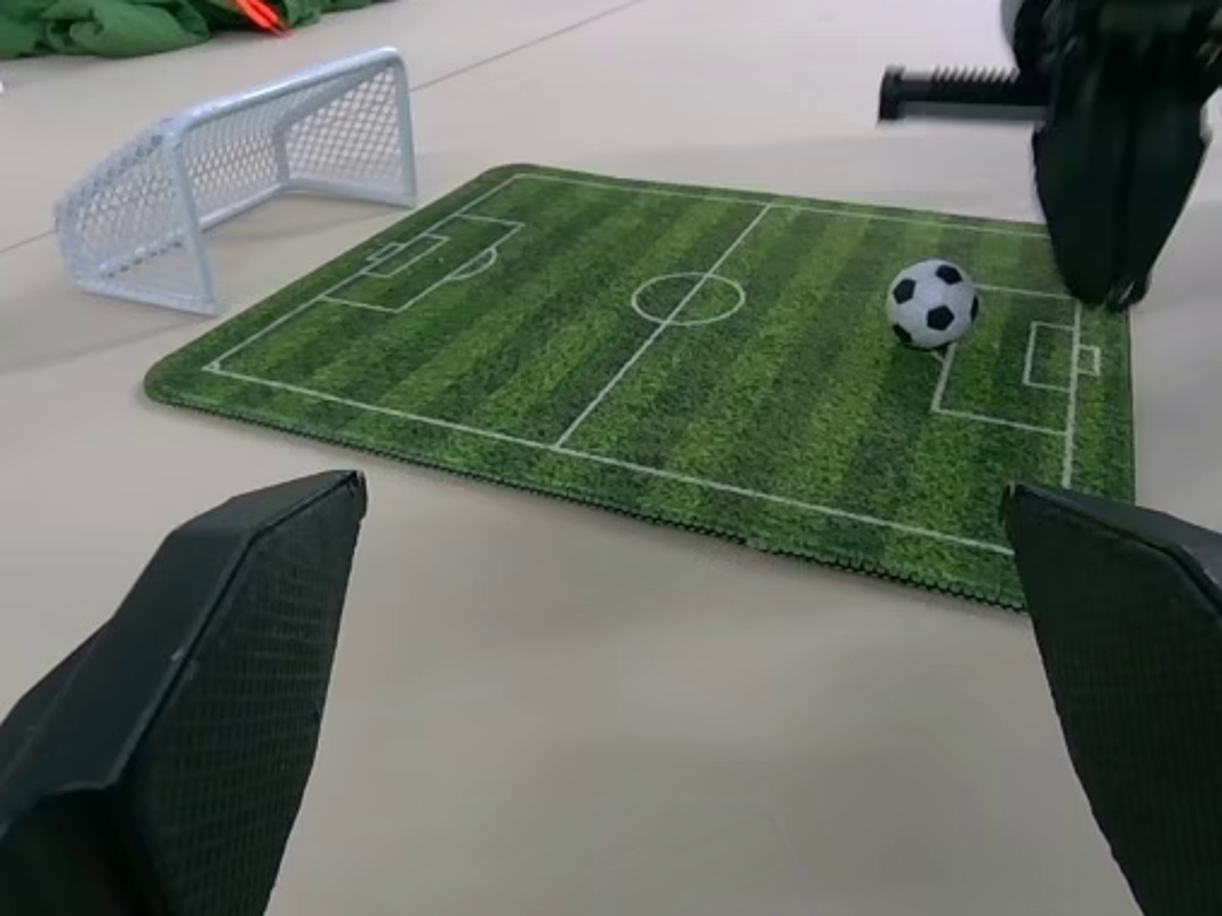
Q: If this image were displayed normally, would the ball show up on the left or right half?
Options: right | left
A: right
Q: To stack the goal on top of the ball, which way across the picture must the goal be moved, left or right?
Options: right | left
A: right
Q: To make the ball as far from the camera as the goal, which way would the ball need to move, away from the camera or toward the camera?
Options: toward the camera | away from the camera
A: away from the camera
